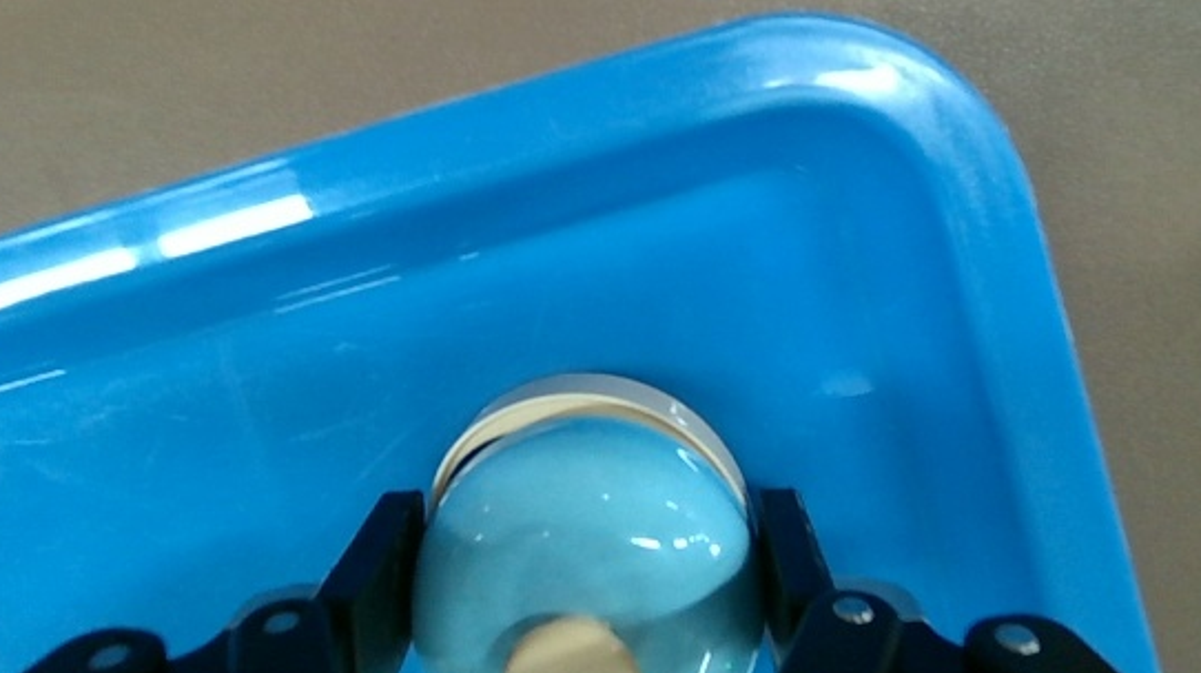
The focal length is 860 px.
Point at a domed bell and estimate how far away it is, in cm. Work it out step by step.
Pixel: (586, 565)
Endpoints: (419, 557), (754, 557)
Size in pixels = 754 - 419 = 335 px
Physical size ≈ 5.2 cm
Depth = focal length × physical size / size in pixels = 860 × 5.2 / 335 = 13.3 cm
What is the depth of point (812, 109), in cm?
13.0
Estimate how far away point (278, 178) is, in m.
0.131
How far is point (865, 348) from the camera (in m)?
0.160
